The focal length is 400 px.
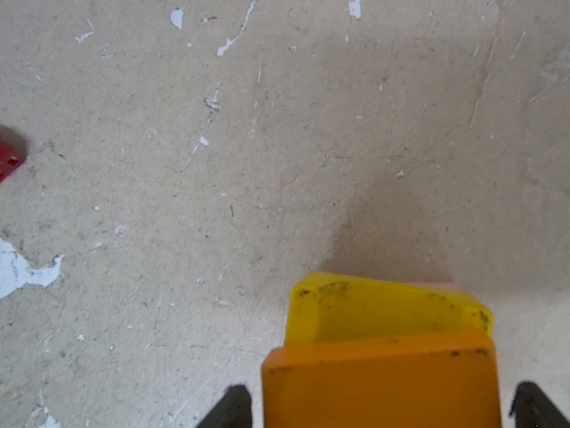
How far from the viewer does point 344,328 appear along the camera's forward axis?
0.379 ft

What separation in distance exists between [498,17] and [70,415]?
0.220 m

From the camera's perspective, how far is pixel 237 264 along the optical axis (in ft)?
0.539

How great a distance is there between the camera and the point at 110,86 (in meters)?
0.175

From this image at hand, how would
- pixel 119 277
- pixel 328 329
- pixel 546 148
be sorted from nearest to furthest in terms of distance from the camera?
pixel 328 329
pixel 546 148
pixel 119 277

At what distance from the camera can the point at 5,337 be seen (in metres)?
0.182

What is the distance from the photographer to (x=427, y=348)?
9.5cm

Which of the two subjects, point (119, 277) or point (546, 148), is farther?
point (119, 277)

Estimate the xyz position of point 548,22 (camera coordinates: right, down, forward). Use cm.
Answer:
(10.7, -7.4, 13.8)

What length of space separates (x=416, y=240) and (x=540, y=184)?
55 millimetres

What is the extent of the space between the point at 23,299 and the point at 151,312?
1.89 inches

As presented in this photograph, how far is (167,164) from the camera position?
170 millimetres

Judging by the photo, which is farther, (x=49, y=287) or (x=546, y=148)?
(x=49, y=287)

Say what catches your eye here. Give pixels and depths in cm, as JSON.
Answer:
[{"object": "orange block", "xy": [379, 418], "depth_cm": 9.6}]

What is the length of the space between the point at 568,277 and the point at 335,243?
9.3 centimetres

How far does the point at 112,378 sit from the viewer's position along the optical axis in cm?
17.4

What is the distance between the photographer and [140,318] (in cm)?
17.2

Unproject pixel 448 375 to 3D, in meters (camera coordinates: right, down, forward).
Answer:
(0.040, 0.037, 0.093)
